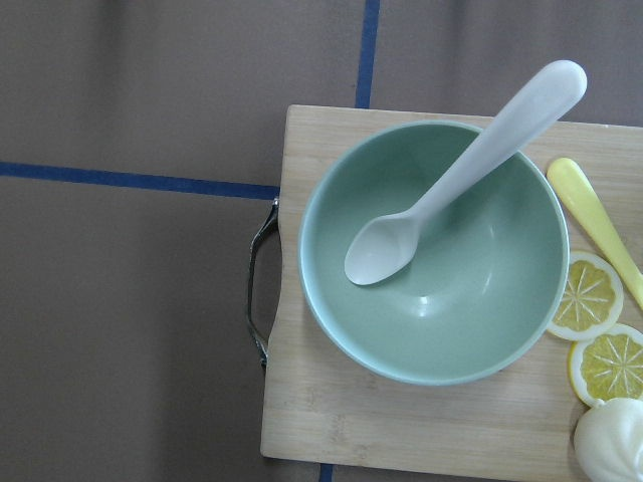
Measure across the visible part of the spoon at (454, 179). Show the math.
Physical size ≈ 16.1 cm
Edges: (349, 279), (576, 64)
Size in the image = √((576 - 349)² + (279 - 64)²) = 313 px
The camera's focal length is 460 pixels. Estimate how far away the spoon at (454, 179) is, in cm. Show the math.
Depth = focal length · physical size / size in the image = 460 · 16.1 / 313 = 23.7 cm
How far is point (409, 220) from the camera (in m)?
0.26
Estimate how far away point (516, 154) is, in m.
0.23
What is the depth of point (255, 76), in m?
0.33
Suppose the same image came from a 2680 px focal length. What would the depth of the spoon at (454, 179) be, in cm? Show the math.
Depth = focal length · physical size / size in the image = 2680 · 16.1 / 313 = 137.9 cm
